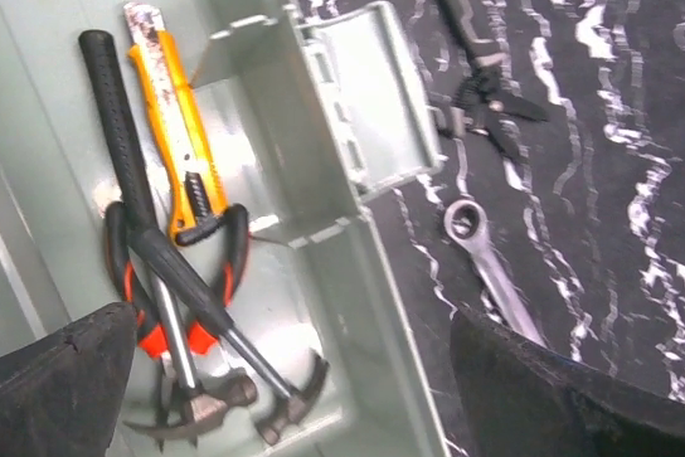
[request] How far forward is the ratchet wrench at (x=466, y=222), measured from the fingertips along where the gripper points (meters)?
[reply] 0.192
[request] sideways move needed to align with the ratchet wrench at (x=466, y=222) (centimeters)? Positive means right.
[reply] +12.6
